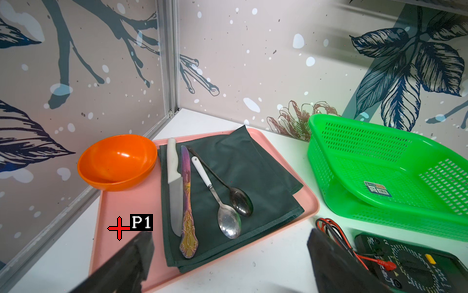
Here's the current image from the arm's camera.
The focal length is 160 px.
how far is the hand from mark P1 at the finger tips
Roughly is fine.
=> 0.23 meters
